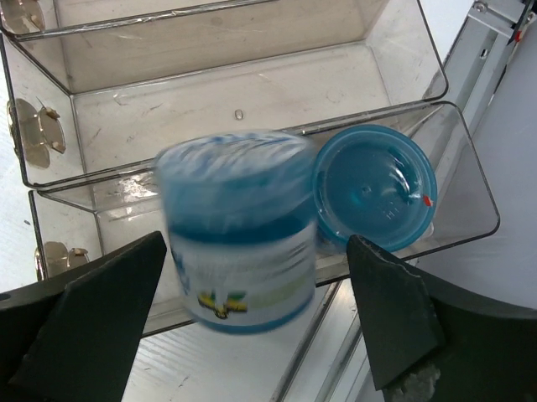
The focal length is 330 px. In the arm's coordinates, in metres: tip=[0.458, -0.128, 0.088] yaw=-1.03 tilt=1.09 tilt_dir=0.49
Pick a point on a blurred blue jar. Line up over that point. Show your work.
Blurred blue jar: at (239, 230)
Going straight down, the gripper lands at: (254, 242)
Error right in the image ≈ -0.008 m
Error up in the image ≈ 0.002 m
Image right, in the arm's axes = (cos(yaw), sin(yaw)) = (cos(-1.03), sin(-1.03)) = (0.515, -0.857)
Image up, in the arm's axes = (-sin(yaw), cos(yaw)) = (0.857, 0.515)
Move = error right × image right + error up × image up = -0.008 × (0.515, -0.857) + 0.002 × (0.857, 0.515) = (-0.002, 0.008) m
Goal = tip + move = (0.458, -0.128) + (-0.002, 0.008) = (0.456, -0.120) m
Length of the move = √((-0.002)² + 0.008²) = 0.008 m
Lined up to begin with (within 0.02 m)? 0.008 < 0.02, so yes
